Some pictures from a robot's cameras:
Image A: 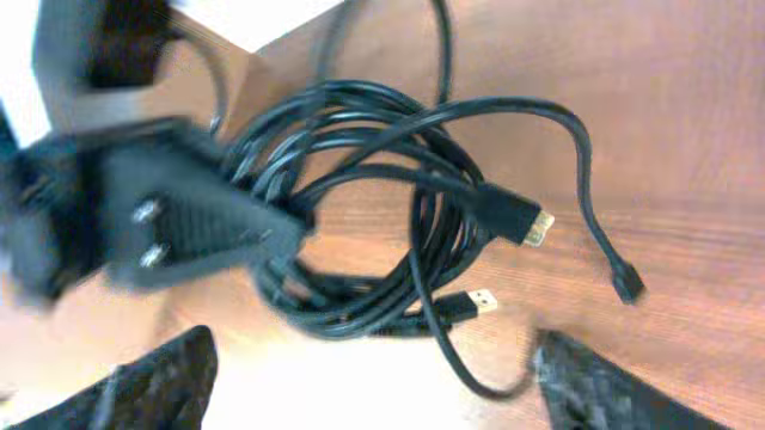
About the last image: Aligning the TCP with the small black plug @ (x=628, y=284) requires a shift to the right.
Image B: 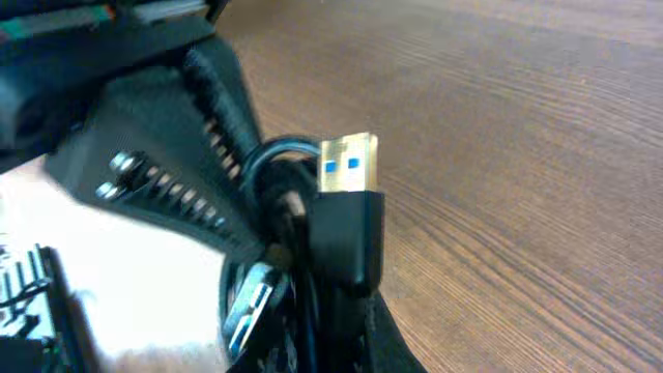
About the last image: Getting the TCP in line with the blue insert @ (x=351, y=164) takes 0.6 centimeters right and 3.8 centimeters up.
